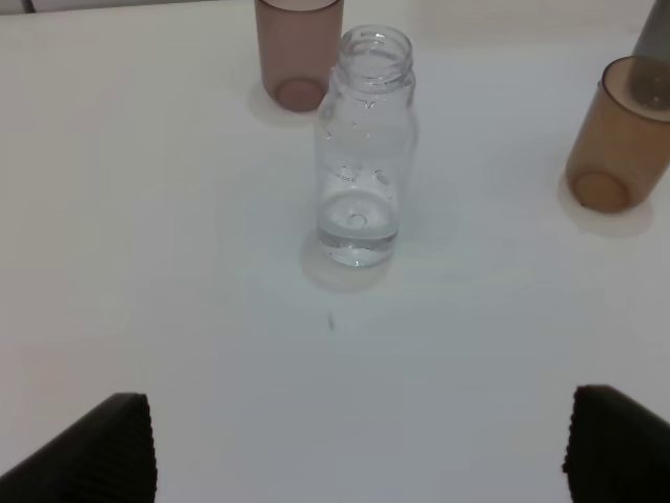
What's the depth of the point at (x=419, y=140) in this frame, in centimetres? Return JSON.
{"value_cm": 52.4}
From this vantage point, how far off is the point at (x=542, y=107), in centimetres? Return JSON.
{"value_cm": 55.4}
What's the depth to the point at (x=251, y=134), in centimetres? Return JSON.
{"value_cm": 52.2}
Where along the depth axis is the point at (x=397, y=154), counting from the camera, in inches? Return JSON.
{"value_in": 14.8}
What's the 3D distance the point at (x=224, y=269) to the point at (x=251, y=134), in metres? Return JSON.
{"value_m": 0.141}
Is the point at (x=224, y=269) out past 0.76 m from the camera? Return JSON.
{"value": false}
